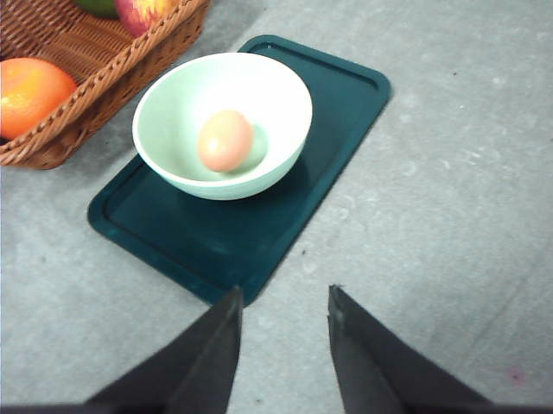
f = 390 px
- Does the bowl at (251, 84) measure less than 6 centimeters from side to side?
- No
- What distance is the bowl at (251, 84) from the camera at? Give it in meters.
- ~0.334 meters
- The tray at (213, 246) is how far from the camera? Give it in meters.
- ~0.304 meters
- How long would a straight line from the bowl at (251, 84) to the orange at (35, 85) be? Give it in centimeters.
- ~17.3 centimeters
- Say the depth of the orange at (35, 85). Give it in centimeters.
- ~31.6 centimeters
